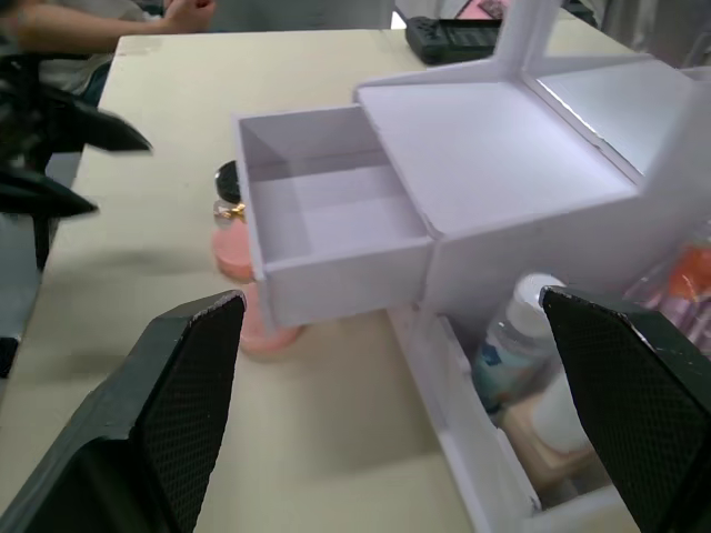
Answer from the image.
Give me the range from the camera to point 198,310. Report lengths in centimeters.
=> ~8.0 centimeters.
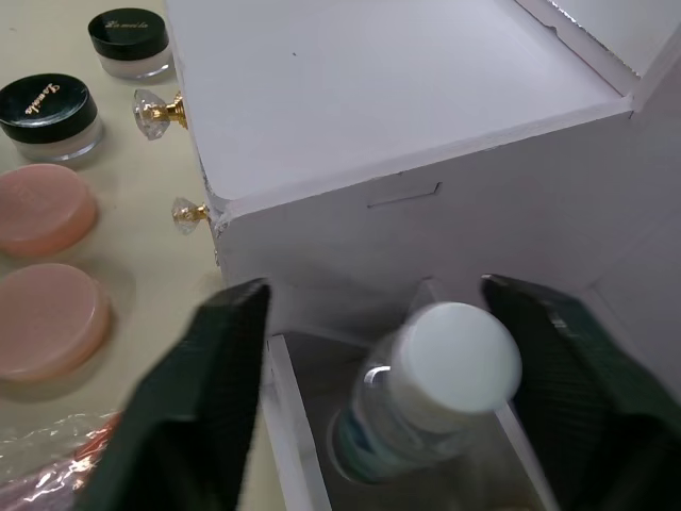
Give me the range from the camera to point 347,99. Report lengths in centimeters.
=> ~11.2 centimeters.
